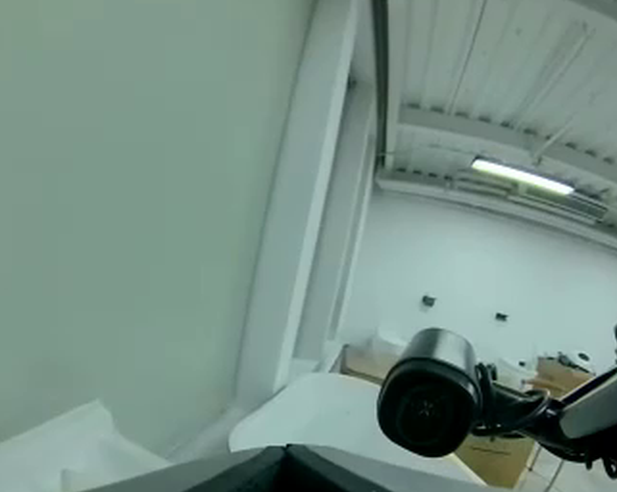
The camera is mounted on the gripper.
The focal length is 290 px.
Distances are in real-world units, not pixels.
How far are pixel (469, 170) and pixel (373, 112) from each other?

2.15 meters

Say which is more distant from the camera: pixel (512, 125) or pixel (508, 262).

Pixel (508, 262)

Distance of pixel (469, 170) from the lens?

3.93 meters

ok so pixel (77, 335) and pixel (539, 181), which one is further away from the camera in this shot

Pixel (539, 181)

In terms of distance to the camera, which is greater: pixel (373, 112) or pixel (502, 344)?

Pixel (502, 344)

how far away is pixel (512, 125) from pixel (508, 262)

2.21 meters

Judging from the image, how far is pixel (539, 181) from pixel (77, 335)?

4.07 meters

